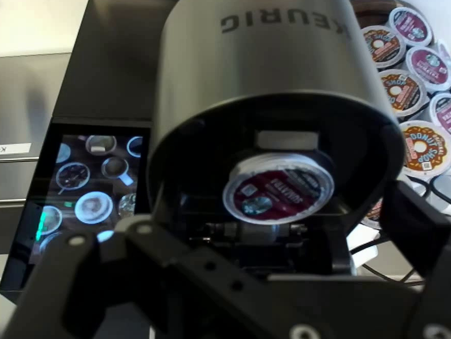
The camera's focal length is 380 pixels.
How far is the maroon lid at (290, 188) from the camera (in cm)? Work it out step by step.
Physical size ≈ 5.1 cm
Endpoints: (224, 188), (334, 188)
Apparent size = 334 - 224 = 110 px
Distance from the camera = focal length * physical size / apparent size = 380 * 5.1 / 110 = 17.6 cm
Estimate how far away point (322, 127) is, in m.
0.156
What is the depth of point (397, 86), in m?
0.348
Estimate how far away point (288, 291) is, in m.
0.091
